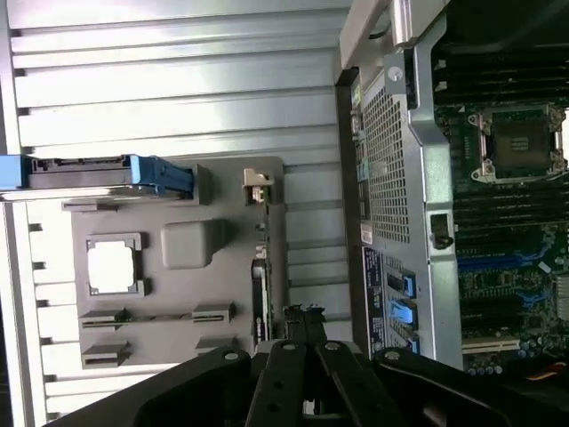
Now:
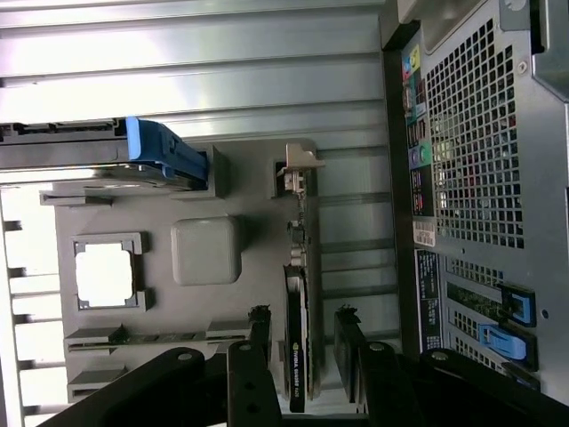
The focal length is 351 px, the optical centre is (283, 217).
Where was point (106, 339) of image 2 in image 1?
[112, 318]
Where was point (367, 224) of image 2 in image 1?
[327, 226]
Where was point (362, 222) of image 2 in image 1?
[321, 225]
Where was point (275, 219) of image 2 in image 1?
[248, 222]
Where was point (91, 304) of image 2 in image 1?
[100, 291]
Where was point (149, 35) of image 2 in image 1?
[148, 72]
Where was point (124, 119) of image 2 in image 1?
[128, 156]
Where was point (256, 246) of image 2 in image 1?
[234, 243]
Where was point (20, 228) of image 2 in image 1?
[41, 229]
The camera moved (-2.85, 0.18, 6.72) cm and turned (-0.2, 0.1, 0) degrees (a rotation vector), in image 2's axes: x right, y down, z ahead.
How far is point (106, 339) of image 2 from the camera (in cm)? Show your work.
Match in image 1: (112, 318)
Lens distortion: small
Without the rotation = (112, 318) rotated by (0.2, -0.1, 0) degrees = (111, 317)
Parallax in y = 317 - 339 = -22 px
Pixels from centre = 317 - 217 = 100 px
Depth = (focal length * move down - pixels from centre * move ahead) / parallax = (351 * 0.18 - 100 * 6.72) / (-22) = (63.18 - 672) / (-22) = -608.82 / (-22) = 27.7 cm
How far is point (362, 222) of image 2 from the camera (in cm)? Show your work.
Match in image 1: (321, 225)
Lens distortion: small
Without the rotation = (321, 225) rotated by (0.2, -0.1, 0) degrees = (320, 224)
Parallax in x = 320 - 362 = -42 px
Pixels from centre = 320 - 283 = 37 px
Depth = (focal length * move right - pixels from centre * move ahead) / parallax = (351 * (-2.85) - 37 * 6.72) / (-42) = (-1000.35 - 248.64) / (-42) = -1248.99 / (-42) = 29.7 cm
